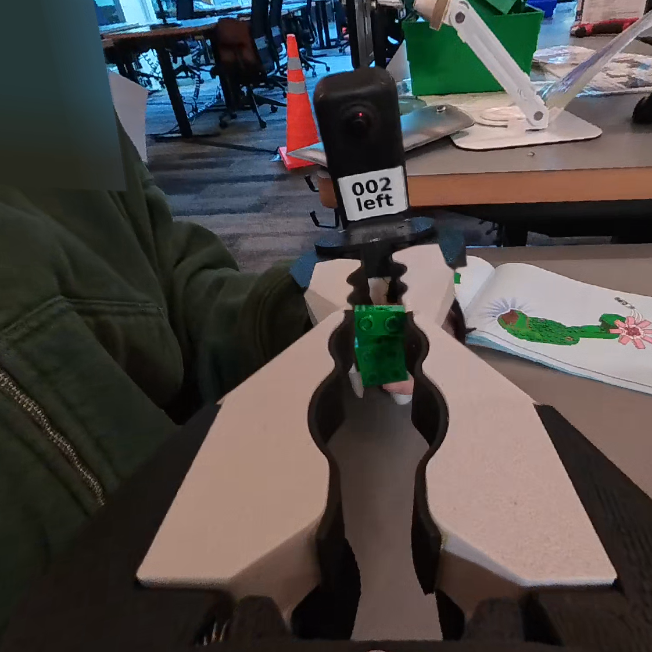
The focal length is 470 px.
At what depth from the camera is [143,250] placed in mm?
336

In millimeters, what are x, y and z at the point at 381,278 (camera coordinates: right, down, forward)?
(33, -26, 263)

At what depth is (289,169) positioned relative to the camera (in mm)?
3168

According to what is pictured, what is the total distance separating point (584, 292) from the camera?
1.295ft

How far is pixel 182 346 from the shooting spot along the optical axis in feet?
1.15

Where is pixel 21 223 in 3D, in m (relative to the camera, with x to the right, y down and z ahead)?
(-0.138, -0.046, 0.240)

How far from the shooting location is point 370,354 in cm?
15.6

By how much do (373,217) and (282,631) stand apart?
26.9 cm

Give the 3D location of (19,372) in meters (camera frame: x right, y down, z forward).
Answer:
(-0.125, 0.020, 0.212)

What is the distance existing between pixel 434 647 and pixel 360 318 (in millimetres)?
111

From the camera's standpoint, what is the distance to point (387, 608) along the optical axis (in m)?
0.21

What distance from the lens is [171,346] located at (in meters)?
0.31

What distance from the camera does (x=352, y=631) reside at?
21.0 cm

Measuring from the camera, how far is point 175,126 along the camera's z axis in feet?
15.15
